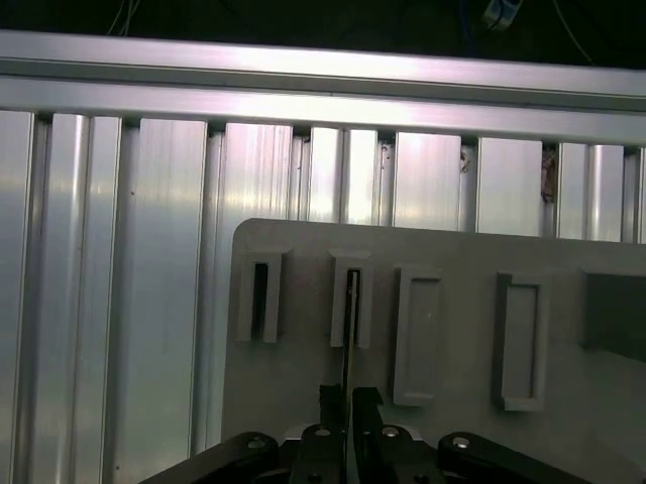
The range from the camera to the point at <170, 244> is 185 mm.
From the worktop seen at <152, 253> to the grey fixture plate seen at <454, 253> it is 138 mm.
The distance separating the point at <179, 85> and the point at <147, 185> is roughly 50 mm.
